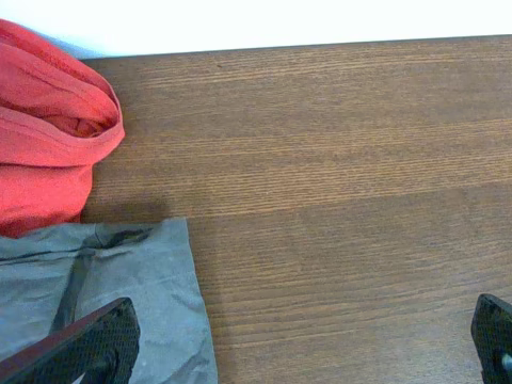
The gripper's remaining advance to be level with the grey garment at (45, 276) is 5 inches.
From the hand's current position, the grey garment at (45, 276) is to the left.
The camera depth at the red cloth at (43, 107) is 10 inches.
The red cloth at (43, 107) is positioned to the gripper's left.
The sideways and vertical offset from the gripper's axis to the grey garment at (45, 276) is 7 inches left and 3 inches down.
